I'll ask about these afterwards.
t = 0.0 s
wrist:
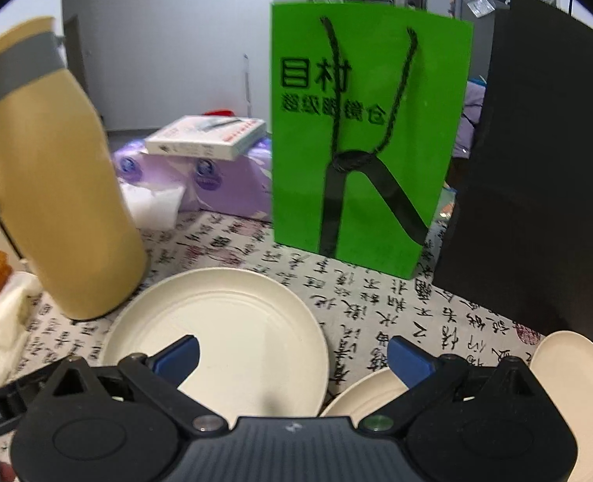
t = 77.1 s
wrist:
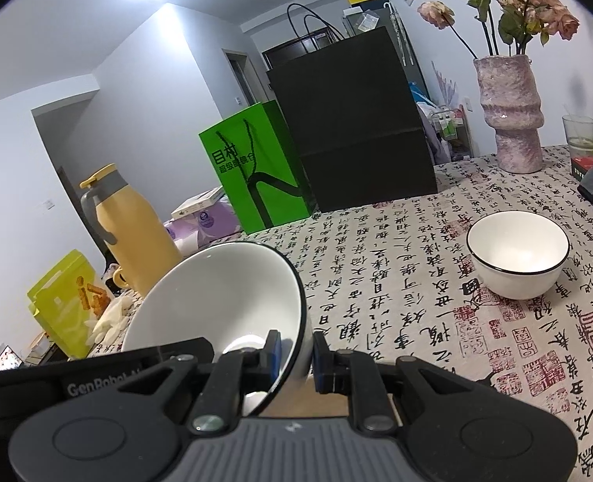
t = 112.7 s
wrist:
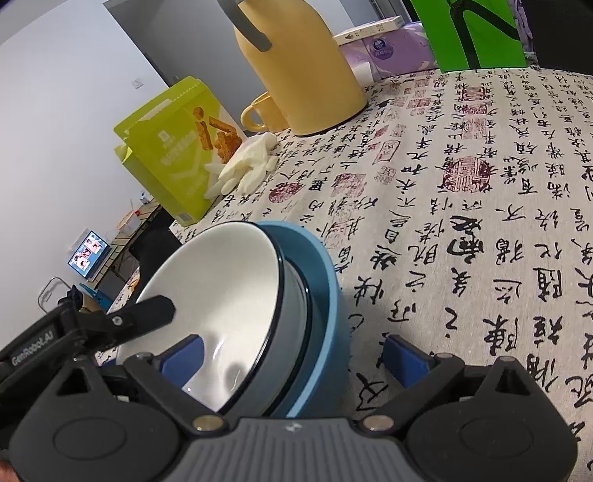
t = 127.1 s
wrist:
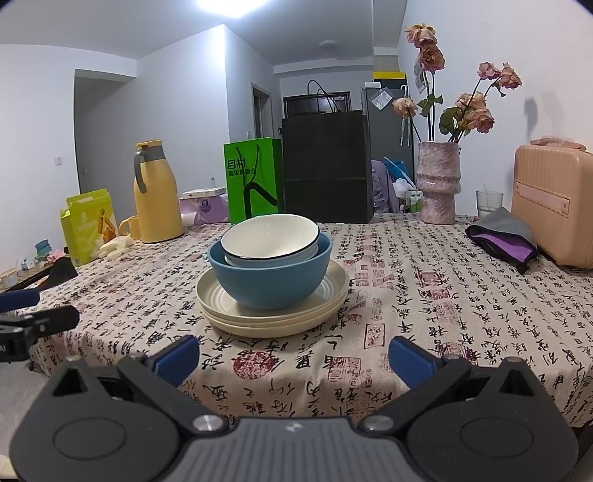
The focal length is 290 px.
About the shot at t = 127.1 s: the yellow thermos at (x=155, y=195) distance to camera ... 78.8 centimeters
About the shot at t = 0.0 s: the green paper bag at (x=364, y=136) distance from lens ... 24.1 centimeters
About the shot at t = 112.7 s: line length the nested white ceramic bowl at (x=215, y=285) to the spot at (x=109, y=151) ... 247.9 centimeters
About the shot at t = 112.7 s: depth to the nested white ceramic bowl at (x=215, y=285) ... 16.3 centimeters
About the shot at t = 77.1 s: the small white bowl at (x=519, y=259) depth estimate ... 26.1 centimeters
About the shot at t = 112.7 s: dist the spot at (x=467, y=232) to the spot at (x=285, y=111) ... 36.8 centimeters
